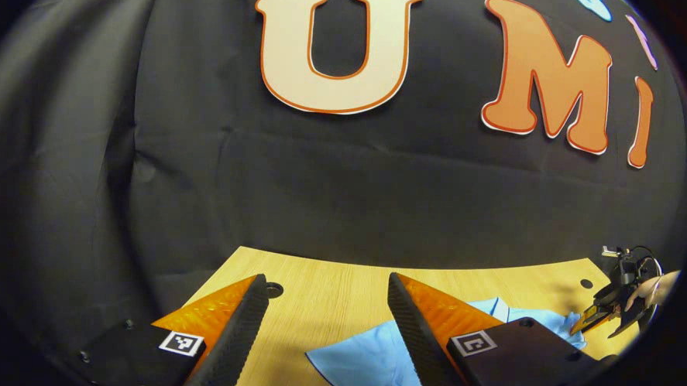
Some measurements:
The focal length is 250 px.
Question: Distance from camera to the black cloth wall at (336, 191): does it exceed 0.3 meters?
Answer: yes

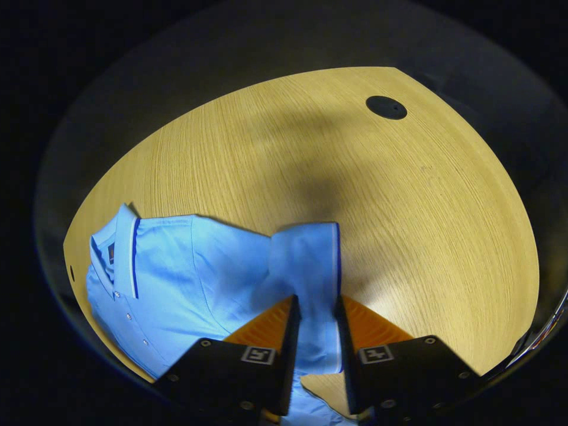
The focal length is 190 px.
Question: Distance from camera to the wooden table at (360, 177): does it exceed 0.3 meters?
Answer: no

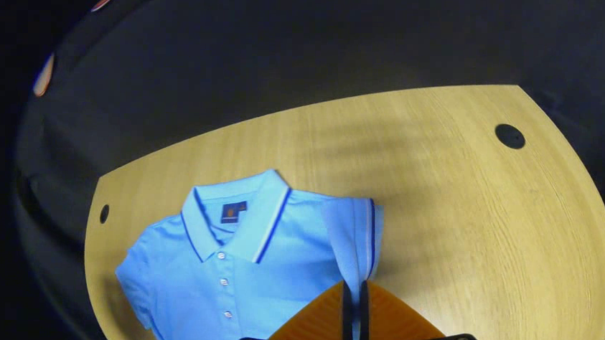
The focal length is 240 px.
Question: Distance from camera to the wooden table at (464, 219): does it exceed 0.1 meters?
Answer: yes

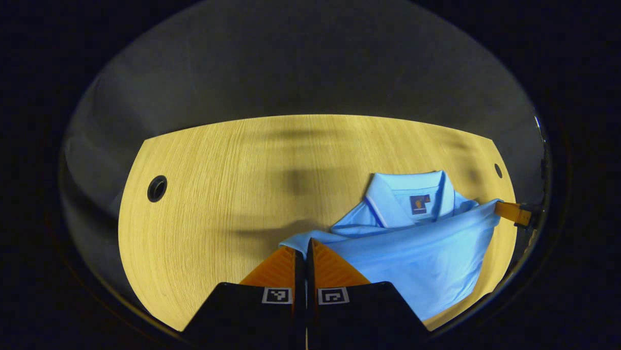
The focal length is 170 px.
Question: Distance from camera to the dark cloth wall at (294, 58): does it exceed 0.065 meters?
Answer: yes

